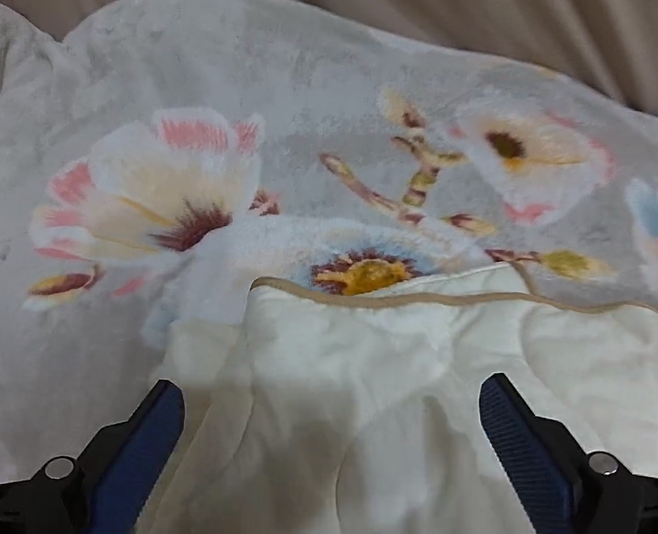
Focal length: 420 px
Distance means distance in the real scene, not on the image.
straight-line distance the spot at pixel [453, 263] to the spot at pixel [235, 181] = 16.5 centimeters.
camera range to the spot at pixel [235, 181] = 29.3 centimeters.
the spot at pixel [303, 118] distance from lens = 34.2 centimeters.
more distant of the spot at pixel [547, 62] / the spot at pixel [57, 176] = The spot at pixel [547, 62].
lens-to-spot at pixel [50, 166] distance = 28.5 centimeters.
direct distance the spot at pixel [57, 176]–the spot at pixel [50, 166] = 1.8 centimeters.
